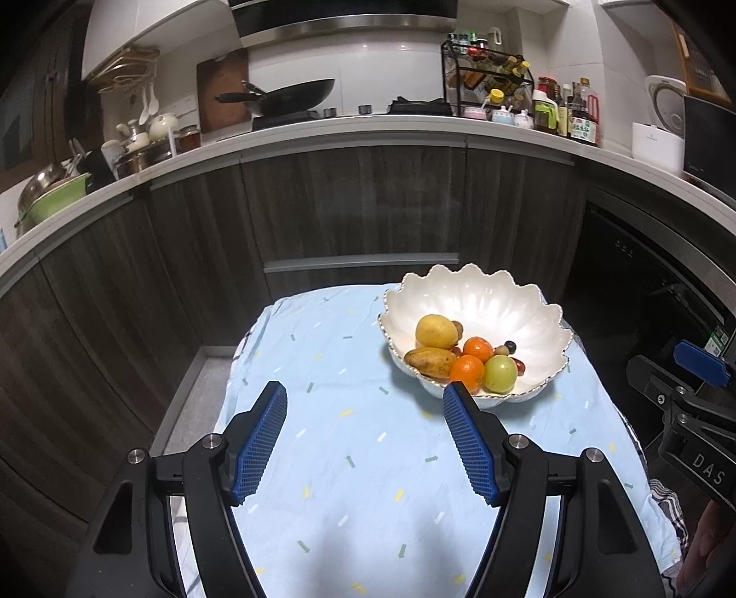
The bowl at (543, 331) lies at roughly 37.6 centimeters from the camera.
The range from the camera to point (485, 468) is 6.8 centimeters.
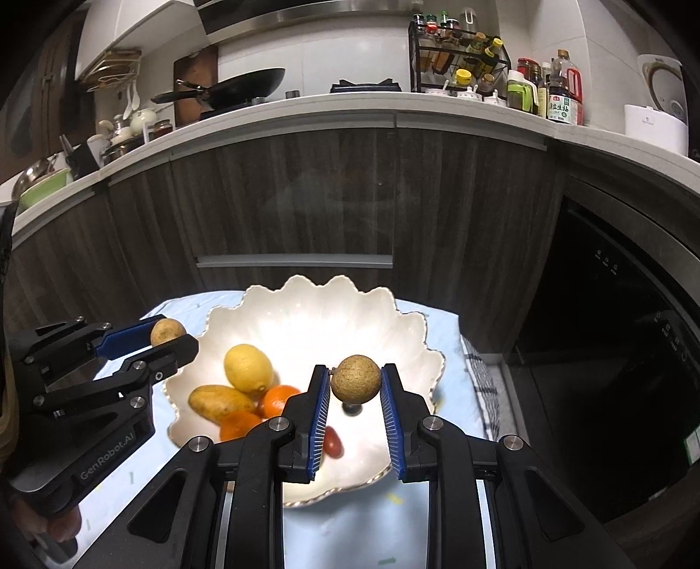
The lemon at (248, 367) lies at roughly 25.8 centimeters from the camera.
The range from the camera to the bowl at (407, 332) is 29.4 centimeters.
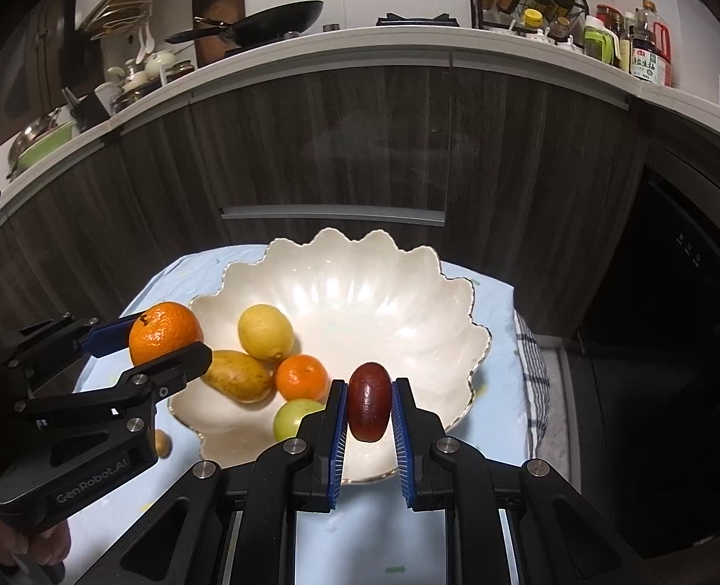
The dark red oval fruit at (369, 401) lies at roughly 10.4 centimeters from the camera.
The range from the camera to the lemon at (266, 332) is 26.5 centimeters.
